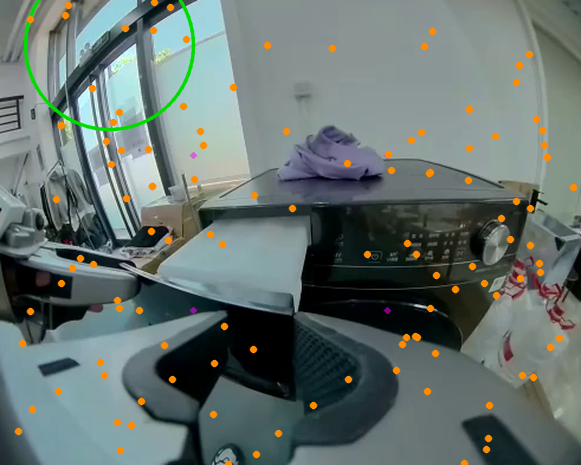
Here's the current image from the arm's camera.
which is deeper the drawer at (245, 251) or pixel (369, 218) Pixel (369, 218)
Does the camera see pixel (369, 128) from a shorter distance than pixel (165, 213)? Yes
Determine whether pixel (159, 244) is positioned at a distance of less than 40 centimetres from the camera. No
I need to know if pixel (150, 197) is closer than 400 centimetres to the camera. Yes
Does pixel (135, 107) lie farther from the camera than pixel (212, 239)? Yes
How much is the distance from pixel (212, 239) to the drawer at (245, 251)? 5.5 centimetres
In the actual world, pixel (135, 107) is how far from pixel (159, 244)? 149.8 centimetres
